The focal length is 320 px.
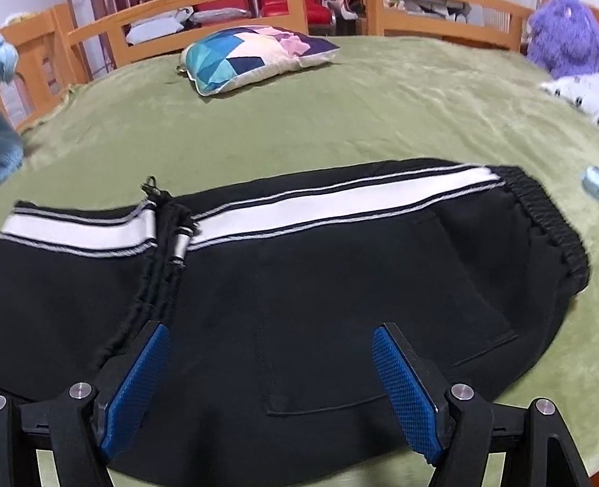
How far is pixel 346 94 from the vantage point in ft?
1.798

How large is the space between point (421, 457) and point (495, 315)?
0.346 feet

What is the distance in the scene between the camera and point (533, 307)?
0.168 m

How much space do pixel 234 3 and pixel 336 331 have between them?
2.157 meters

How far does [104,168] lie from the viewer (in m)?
0.427

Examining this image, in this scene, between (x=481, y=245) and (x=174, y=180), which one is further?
(x=174, y=180)

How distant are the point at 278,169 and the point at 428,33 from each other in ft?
3.346

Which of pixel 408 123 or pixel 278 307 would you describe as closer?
pixel 278 307

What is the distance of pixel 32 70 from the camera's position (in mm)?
637

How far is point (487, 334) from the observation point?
0.175m

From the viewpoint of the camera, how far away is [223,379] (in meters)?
0.180

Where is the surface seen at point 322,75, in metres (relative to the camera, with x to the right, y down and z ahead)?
(0.058, -0.371, 0.636)

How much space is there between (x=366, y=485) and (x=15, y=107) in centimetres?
121.0

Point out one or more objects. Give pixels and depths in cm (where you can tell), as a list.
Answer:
- green bedspread [369, 123]: 45.7 cm
- purple plush toy [568, 35]
- patterned pillow [255, 56]: 58.3 cm

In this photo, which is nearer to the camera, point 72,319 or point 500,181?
point 72,319

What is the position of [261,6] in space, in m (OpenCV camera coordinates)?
(-0.210, -1.537, 1.648)

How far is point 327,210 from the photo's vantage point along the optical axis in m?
0.285

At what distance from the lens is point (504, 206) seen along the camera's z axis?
0.234 metres
